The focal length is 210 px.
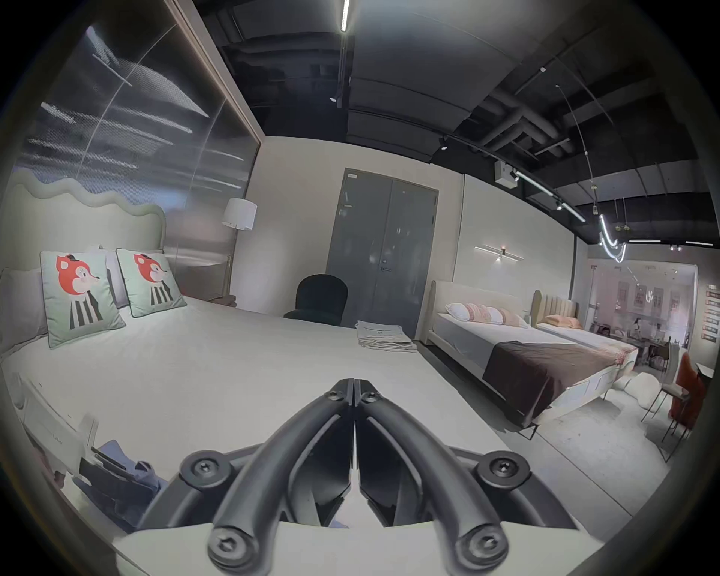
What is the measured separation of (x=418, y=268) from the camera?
3.002 metres

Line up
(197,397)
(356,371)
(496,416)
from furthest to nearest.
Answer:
(496,416) > (356,371) > (197,397)

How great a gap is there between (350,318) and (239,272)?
5.543 feet

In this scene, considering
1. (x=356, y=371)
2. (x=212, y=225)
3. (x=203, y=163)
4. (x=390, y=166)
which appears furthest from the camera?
(x=390, y=166)

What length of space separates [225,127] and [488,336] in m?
3.491

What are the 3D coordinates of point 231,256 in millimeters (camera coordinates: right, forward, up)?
(-1771, 2570, 451)

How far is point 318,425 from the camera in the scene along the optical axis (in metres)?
0.074

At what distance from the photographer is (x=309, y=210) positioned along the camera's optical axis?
2733 millimetres

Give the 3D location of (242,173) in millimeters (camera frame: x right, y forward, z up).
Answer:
(-1609, 2345, 1578)

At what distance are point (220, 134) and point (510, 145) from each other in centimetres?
448.5

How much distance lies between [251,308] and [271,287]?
0.416 meters

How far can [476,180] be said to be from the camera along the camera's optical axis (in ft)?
9.645

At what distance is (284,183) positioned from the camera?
264.9 cm

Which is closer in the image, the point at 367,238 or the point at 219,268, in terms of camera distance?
the point at 219,268

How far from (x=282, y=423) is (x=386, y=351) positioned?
68.7cm

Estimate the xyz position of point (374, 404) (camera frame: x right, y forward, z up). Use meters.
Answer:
(0.007, 0.090, -0.054)

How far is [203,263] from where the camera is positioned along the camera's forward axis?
196.2 centimetres

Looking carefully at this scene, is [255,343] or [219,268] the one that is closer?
[255,343]

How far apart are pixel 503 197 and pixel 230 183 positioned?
429.9 cm

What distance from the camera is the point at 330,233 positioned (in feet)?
9.199

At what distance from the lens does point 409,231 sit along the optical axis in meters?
2.932

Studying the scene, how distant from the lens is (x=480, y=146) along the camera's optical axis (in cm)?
208.6

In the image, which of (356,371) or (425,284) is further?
(425,284)
